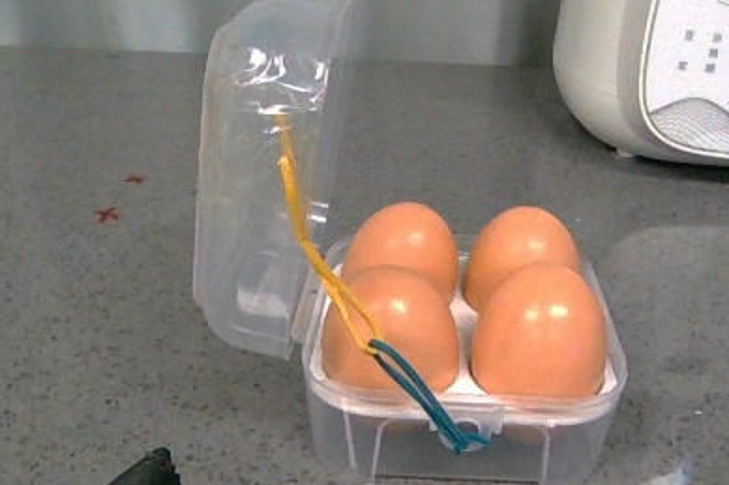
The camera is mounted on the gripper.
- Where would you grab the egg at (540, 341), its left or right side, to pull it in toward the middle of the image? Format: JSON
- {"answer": "left"}
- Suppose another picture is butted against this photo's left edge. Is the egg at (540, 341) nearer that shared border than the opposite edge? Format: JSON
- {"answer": "no"}
